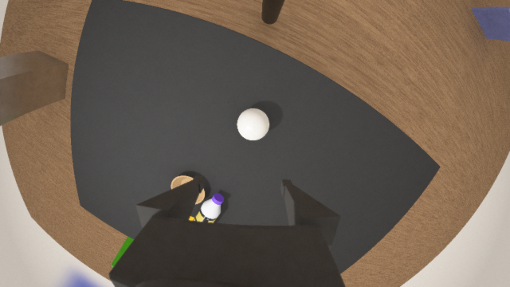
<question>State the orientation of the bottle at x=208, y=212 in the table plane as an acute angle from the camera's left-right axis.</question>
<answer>~59°</answer>
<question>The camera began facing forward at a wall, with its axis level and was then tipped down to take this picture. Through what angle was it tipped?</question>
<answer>~67°</answer>
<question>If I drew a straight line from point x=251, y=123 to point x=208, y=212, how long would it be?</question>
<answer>~273 mm</answer>
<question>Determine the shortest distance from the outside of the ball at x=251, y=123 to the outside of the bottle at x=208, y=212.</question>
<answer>~186 mm</answer>
